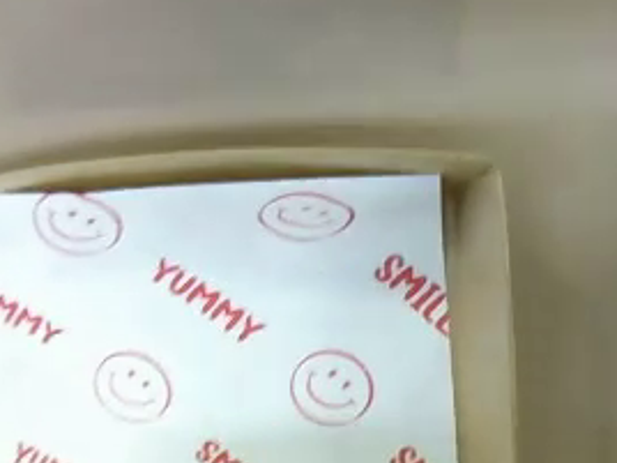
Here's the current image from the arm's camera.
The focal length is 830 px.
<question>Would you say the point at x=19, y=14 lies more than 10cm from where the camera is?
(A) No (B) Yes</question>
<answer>B</answer>
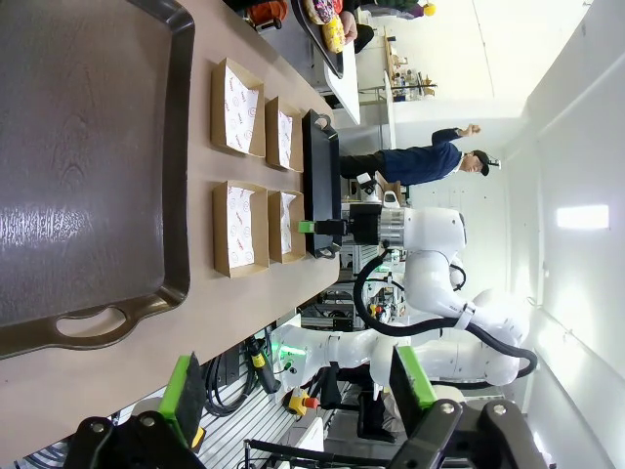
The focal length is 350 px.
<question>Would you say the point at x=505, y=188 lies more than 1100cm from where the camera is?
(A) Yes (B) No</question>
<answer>B</answer>
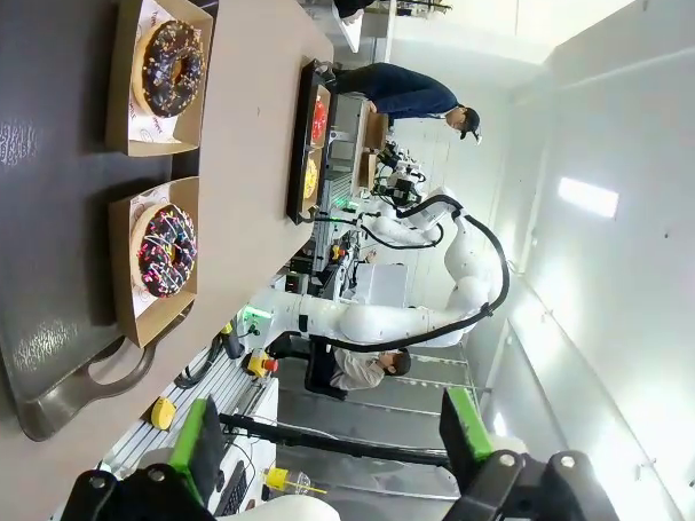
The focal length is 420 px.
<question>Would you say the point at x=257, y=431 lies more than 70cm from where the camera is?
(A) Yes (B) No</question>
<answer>A</answer>
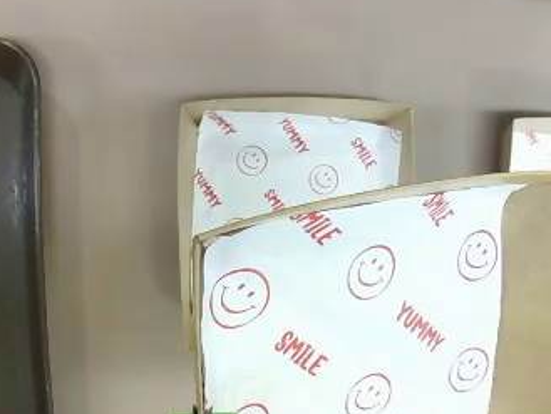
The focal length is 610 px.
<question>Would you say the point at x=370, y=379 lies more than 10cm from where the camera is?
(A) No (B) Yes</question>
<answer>B</answer>
